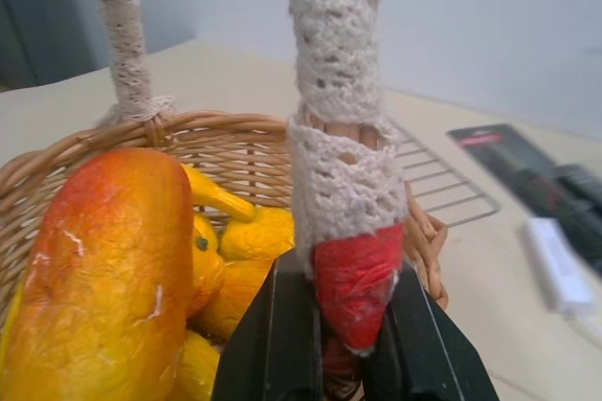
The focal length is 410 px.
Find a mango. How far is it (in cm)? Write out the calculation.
Position in the image: (90, 351)
Edges: (23, 280), (183, 328)
Size in the image = √((183 − 23)² + (328 − 280)²) = 167 px
Actual size ≈ 4.9 cm
Depth = focal length × actual size ÷ size in the image = 410 × 4.9 ÷ 167 = 12.0 cm
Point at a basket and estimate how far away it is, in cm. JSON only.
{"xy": [239, 150], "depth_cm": 26.6}
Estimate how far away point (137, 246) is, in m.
0.126
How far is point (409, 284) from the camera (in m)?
0.071
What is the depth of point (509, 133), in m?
0.522
